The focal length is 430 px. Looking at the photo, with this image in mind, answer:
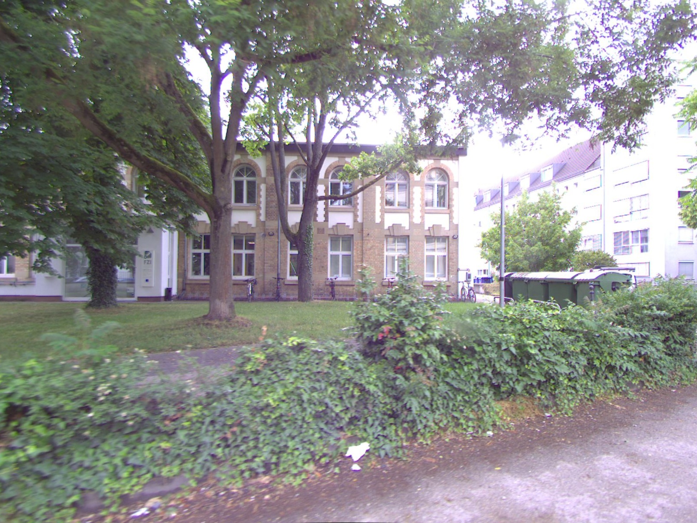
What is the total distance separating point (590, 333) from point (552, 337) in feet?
3.06

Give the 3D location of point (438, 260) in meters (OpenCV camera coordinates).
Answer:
(4.86, -0.04, 23.13)

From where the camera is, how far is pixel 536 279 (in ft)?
49.2

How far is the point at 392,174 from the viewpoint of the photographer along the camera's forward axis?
74.3 ft

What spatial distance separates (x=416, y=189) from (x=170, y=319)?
16.0 meters

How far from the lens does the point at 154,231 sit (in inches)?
774

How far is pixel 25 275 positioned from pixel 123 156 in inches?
718

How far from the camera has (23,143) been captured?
918cm

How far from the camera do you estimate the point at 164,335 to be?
23.8 feet

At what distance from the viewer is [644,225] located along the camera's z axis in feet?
130

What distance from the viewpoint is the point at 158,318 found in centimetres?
917

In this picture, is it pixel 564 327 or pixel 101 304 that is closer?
pixel 564 327

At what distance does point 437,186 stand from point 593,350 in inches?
905

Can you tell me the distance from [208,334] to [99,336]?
1794mm

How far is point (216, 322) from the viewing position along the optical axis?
867 centimetres

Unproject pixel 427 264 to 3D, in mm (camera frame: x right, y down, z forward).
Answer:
(4237, 148, 23074)

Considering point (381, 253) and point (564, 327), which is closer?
point (564, 327)

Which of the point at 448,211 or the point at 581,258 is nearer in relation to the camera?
the point at 448,211

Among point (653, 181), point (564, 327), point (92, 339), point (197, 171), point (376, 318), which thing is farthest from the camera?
point (653, 181)

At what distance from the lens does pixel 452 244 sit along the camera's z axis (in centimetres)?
2240

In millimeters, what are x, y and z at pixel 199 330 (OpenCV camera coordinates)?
(-2784, 1232, 8000)

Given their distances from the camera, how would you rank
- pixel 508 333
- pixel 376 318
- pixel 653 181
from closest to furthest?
pixel 376 318 → pixel 508 333 → pixel 653 181

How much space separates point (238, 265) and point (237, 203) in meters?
5.65
